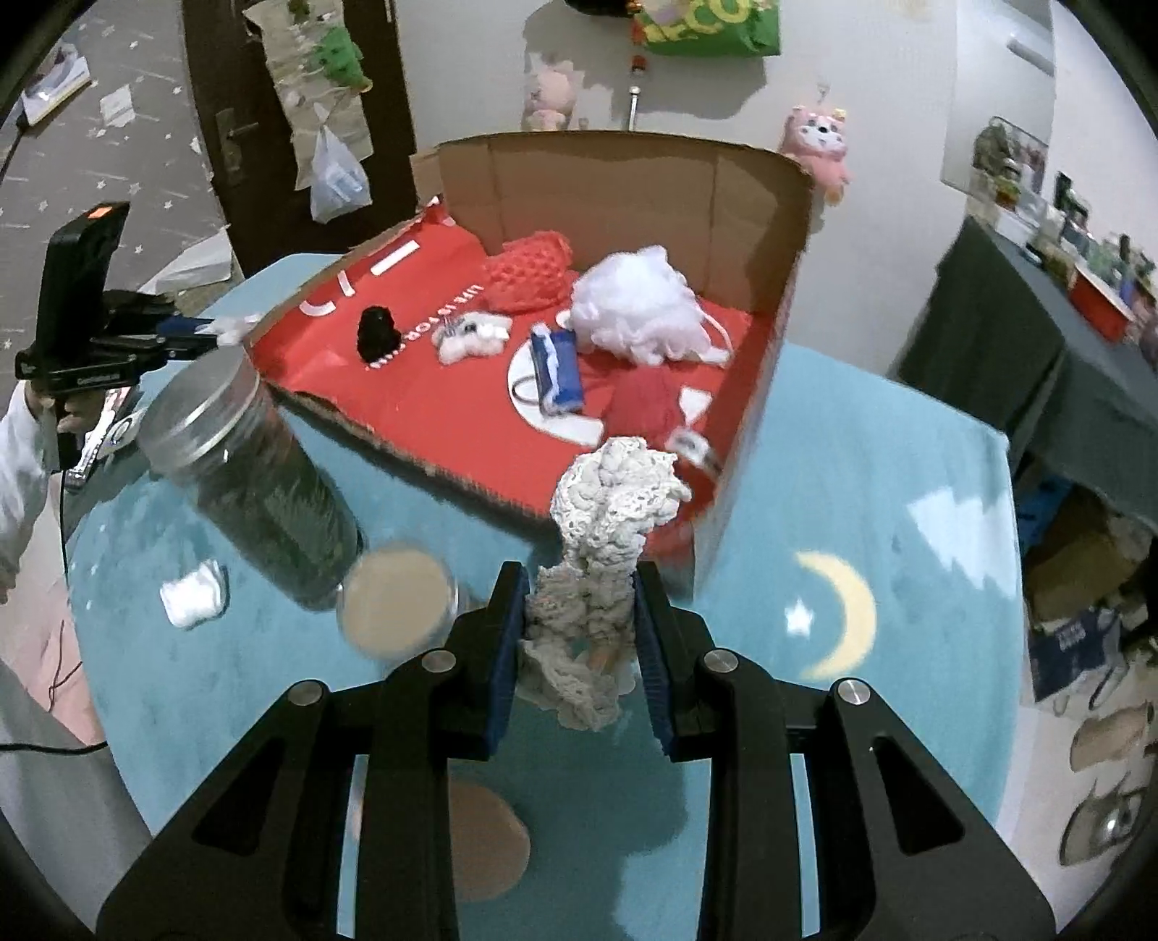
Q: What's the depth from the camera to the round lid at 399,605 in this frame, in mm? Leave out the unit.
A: 117
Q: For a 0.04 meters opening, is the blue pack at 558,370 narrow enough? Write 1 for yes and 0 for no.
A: 1
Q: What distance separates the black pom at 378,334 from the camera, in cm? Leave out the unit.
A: 31.2
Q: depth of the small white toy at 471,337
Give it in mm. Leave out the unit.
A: 302
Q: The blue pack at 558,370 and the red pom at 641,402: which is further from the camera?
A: blue pack
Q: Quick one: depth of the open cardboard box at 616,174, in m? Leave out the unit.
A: 0.307
